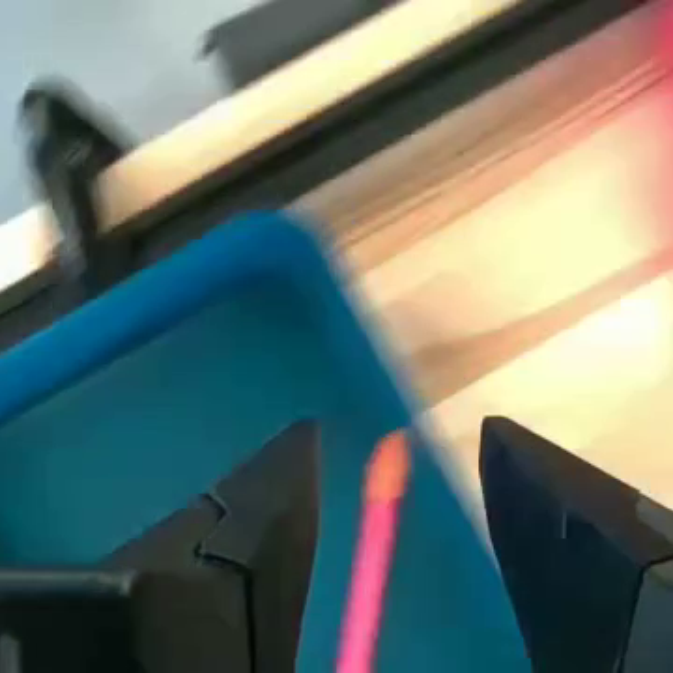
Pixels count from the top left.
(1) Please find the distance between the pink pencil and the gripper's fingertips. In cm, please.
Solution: The distance from the fingertips to the pink pencil is 12.1 cm.
